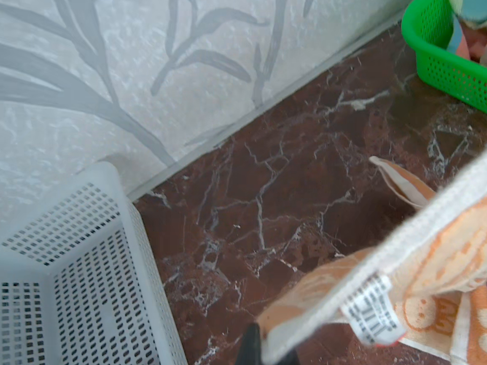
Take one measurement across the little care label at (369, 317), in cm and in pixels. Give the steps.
Physical size ≈ 1.3 cm
Edge pixels: (352, 328), (391, 305)
Size in the image = √((391 − 352)² + (328 − 305)²) = 45 px
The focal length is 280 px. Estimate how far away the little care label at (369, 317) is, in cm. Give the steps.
Depth = focal length × physical size / size in the image = 280 × 1.3 / 45 = 8.1 cm
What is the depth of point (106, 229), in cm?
49.9
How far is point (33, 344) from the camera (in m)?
0.421
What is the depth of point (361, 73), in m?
0.513
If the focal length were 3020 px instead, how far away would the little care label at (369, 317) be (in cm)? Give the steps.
Depth = focal length × physical size / size in the image = 3020 × 1.3 / 45 = 87.2 cm
